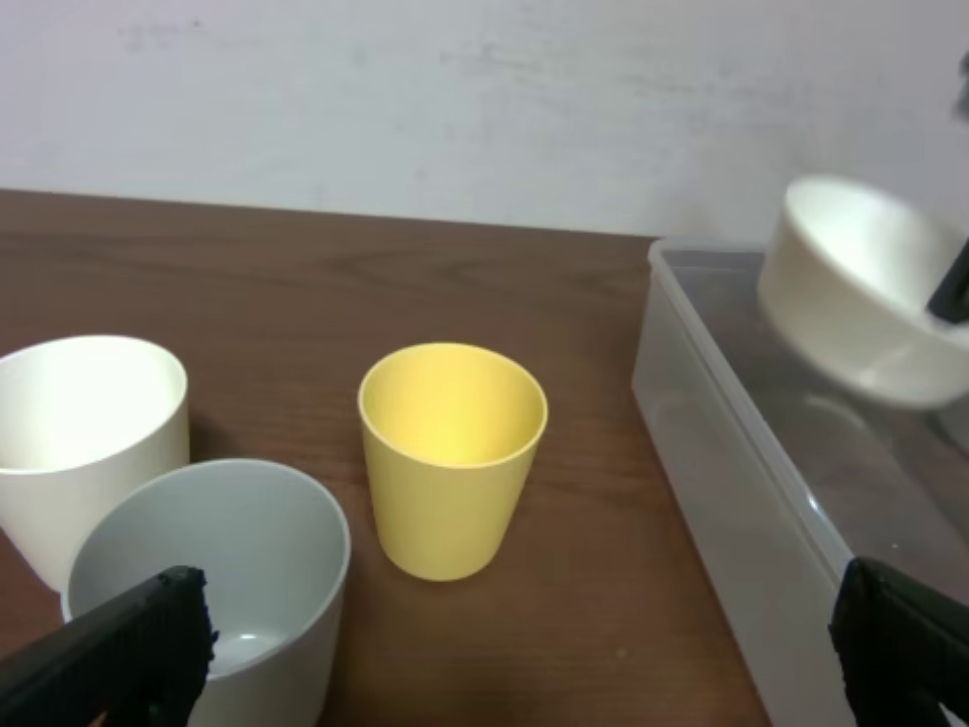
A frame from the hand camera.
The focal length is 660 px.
the yellow cup located at x=453, y=404 separation from fingertips: 8 inches
TCP advance needed to reach the white cup located at x=63, y=421: 6 inches
tool tip to the white bowl located at x=834, y=312 along axis: 7 inches
L/R offset from the jaws to the white bowl located at x=834, y=312: right: 5 inches
lateral gap from the jaws to the white cup located at x=63, y=421: left: 7 inches
